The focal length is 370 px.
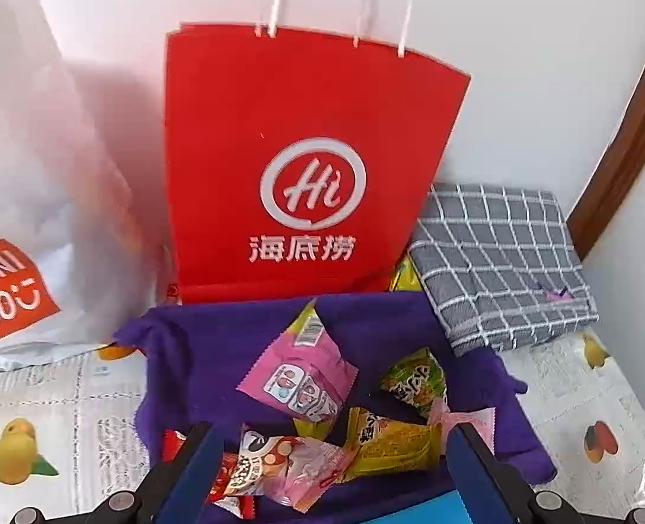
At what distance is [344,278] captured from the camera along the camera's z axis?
0.368m

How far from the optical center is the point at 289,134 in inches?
9.84

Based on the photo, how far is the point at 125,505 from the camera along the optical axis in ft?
0.199

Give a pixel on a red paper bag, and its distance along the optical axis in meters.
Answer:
(306, 156), 0.266 meters

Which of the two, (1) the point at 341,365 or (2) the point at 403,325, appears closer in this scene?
(1) the point at 341,365

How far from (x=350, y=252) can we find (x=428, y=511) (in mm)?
235

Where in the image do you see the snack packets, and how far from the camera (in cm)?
[317, 453], 21.8 cm

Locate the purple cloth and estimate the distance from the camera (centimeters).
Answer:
[199, 358], 31.3 centimeters

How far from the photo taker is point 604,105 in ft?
1.421

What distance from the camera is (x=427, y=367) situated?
297 mm

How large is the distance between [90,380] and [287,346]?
0.640 ft

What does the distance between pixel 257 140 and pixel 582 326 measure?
51.9cm

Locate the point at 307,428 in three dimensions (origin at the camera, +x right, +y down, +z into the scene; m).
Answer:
(-0.012, 0.127, 0.259)

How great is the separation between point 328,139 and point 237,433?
24.0 centimetres

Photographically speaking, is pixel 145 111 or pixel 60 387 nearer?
pixel 60 387

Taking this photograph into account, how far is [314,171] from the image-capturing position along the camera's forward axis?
276 millimetres

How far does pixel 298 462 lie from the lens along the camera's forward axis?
0.687 feet

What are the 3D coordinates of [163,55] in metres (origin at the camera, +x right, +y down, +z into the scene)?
(-0.142, -0.195, 0.271)

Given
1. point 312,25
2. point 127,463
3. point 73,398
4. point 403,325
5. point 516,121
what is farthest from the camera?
point 516,121

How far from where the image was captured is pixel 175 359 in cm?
29.1
